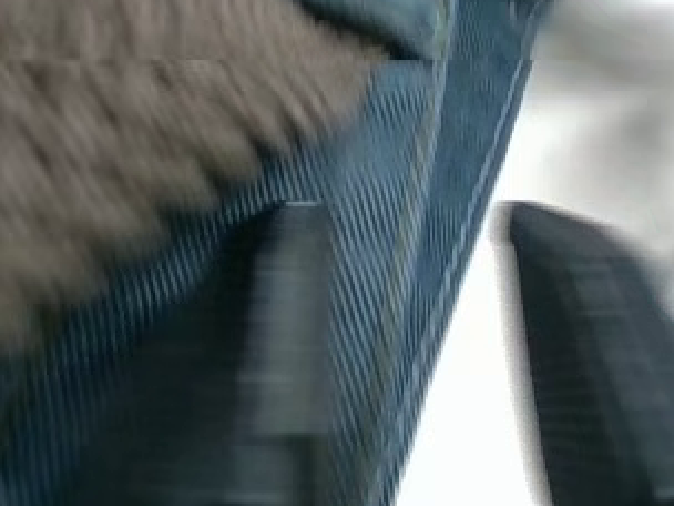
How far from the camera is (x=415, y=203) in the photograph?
12.8 centimetres

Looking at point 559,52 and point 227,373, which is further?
point 559,52

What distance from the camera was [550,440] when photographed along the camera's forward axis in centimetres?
7.9

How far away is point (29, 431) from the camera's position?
8.5 centimetres

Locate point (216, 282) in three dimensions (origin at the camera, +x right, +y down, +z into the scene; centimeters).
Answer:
(-1.0, 0.2, 7.3)

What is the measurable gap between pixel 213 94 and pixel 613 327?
0.139 feet

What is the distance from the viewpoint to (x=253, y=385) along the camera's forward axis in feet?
0.215

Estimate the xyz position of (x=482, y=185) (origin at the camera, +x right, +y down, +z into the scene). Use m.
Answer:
(0.025, -0.012, 0.153)

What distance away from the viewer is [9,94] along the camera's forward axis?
0.237ft

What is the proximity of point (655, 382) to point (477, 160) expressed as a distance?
0.091 metres

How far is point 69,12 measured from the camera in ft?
0.250

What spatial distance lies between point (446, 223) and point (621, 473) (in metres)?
0.074

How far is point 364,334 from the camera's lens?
11.2 centimetres

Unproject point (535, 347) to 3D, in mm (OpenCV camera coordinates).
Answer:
(19, 9, 83)

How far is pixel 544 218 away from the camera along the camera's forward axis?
0.089 meters

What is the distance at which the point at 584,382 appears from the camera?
7.0 centimetres

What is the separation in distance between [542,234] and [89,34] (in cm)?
4.6

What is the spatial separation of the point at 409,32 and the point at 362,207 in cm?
3.5
